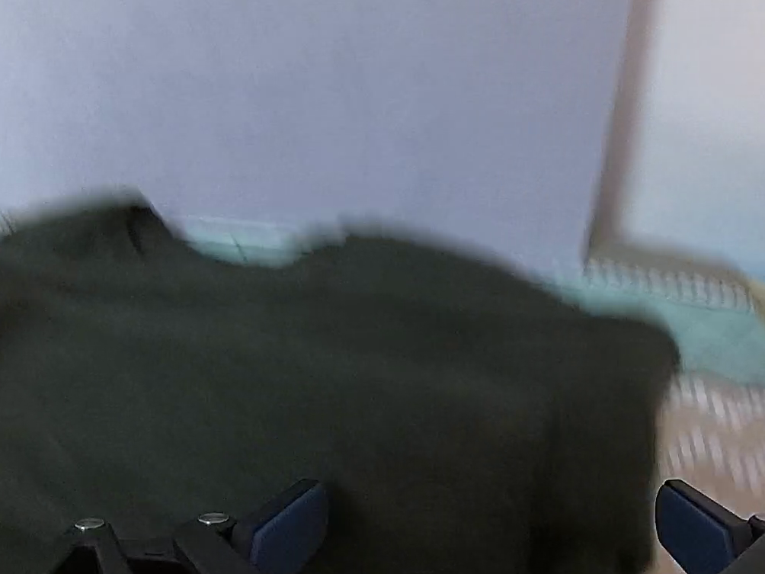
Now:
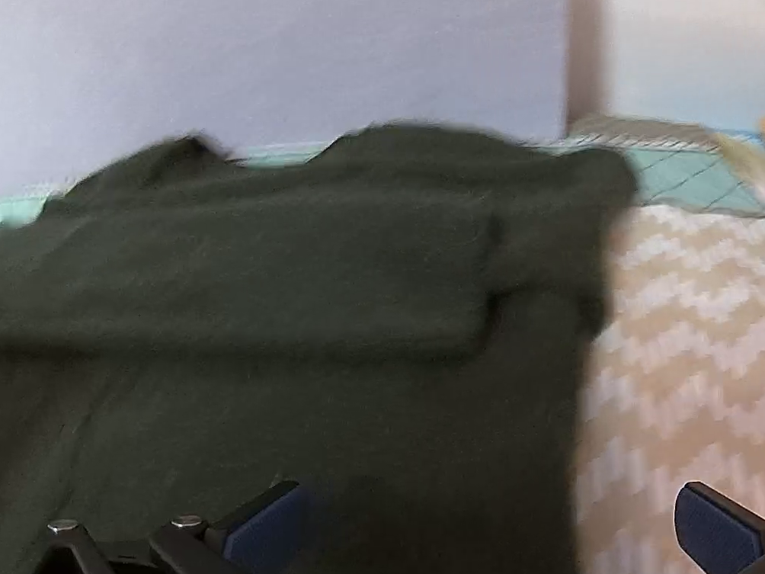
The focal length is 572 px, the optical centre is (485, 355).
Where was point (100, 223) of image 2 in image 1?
[10, 309]
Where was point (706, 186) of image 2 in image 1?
[749, 359]
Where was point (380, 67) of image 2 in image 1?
[376, 149]
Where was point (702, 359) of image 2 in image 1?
out of view
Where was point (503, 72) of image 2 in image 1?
[524, 178]
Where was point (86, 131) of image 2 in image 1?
[28, 163]
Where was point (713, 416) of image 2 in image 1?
out of view
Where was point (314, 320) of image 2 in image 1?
hidden
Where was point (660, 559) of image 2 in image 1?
out of view
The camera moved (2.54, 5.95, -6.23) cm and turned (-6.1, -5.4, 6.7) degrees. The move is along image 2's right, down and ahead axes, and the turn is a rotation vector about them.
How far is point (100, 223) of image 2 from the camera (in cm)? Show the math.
Match in image 1: (10, 309)
Lens distortion: too large to triangulate
Estimated depth ≈ 27.6 cm
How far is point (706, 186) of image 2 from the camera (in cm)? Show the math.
Match in image 1: (749, 359)
Lens distortion: too large to triangulate
Estimated depth ≈ 34.2 cm
